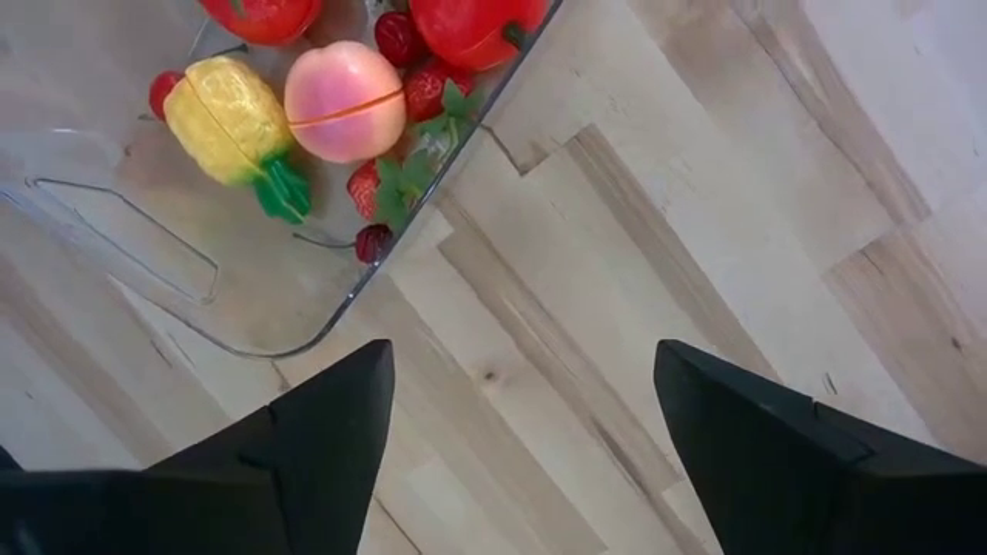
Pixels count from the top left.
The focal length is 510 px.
how far do I still have to push forward to be even with the peach
Tell me briefly.
Approx. 12.6 centimetres.
Left or right of the claw is the peach? Tell me briefly.
Left, no doubt.
